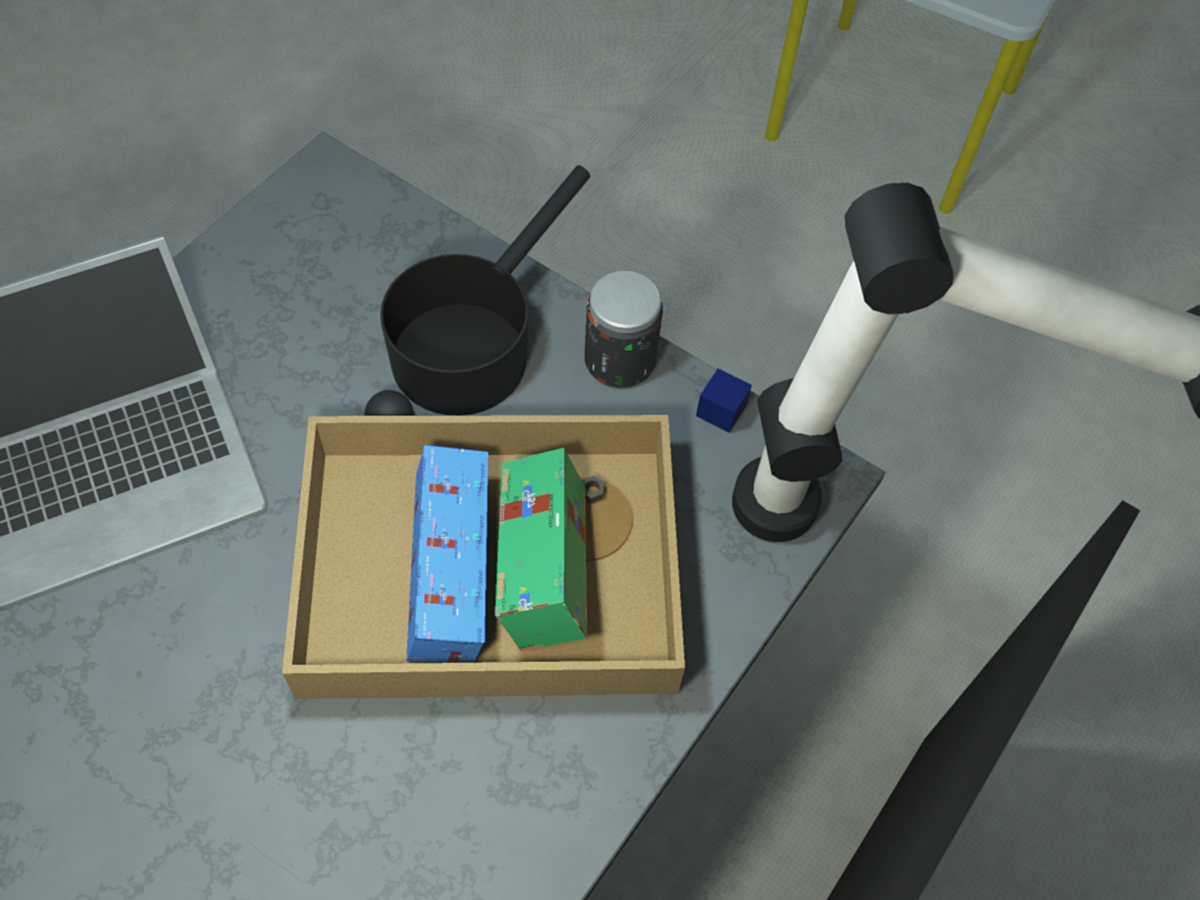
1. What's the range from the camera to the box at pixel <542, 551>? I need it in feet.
The depth is 4.2 feet.
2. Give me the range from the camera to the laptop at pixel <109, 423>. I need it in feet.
Roughly 4.8 feet from the viewpoint.
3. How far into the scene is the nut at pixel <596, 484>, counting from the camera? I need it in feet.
I'd estimate 4.7 feet.
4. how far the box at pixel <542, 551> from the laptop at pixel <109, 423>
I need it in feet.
Roughly 1.8 feet.
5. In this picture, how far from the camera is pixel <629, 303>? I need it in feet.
Depth: 4.7 feet.
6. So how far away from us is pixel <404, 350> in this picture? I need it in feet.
Around 5.1 feet.
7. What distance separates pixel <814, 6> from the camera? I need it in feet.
I'd say 9.2 feet.
